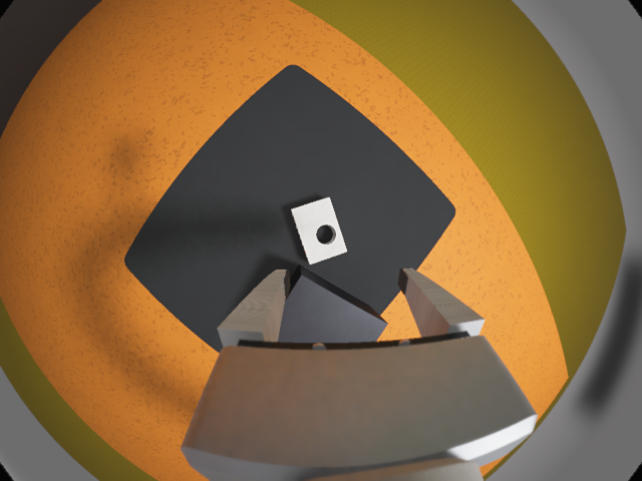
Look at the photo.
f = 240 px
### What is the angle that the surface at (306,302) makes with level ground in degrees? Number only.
0

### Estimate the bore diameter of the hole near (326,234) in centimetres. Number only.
2.4

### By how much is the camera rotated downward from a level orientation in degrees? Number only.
82

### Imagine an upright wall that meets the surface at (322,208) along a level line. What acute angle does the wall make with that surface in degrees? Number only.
90

